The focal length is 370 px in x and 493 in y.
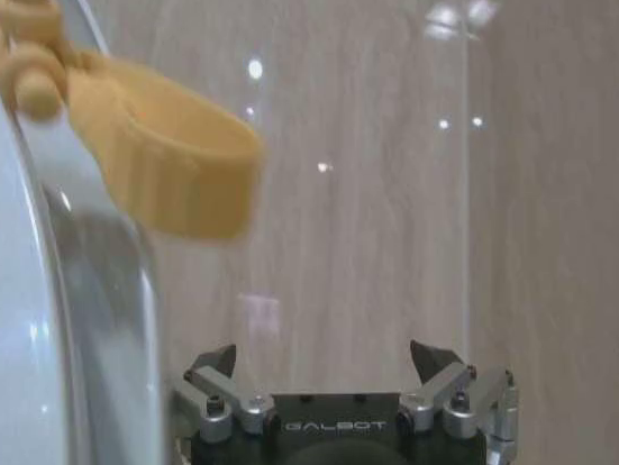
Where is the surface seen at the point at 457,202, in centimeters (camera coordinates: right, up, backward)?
(24.4, 3.7, -59.9)

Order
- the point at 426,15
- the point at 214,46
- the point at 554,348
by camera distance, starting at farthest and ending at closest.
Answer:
1. the point at 426,15
2. the point at 214,46
3. the point at 554,348

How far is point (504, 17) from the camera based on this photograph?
588 mm

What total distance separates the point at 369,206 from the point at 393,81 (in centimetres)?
17.1

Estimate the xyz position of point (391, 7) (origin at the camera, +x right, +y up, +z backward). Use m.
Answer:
(0.141, 0.291, -0.632)

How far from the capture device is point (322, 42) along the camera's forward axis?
0.592 m

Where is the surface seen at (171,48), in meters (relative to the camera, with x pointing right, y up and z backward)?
(-0.197, 0.196, -0.522)

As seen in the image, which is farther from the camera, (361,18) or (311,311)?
(361,18)

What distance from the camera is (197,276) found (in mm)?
482

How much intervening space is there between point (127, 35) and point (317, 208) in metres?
0.318

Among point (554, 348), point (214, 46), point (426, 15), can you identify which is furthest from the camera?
point (426, 15)

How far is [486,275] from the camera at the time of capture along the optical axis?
1.812 feet

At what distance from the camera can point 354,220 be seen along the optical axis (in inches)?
21.98

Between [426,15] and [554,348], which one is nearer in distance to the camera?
[554,348]

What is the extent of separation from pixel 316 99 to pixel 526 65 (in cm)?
31.6

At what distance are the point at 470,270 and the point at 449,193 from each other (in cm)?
9.9

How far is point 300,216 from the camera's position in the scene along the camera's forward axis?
21.14 inches

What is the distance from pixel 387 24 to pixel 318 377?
451mm

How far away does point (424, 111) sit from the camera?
61.3 centimetres

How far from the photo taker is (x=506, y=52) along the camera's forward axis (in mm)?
583

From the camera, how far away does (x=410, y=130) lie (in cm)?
60.3

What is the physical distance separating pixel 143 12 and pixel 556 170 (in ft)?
1.922
